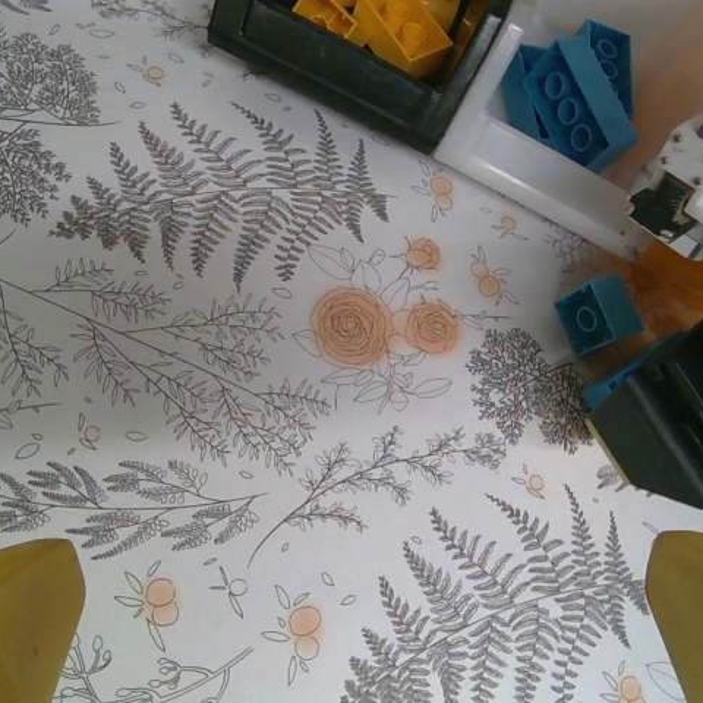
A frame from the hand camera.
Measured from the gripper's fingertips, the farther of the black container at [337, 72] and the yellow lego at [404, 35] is the yellow lego.
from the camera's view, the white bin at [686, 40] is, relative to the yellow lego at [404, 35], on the right.
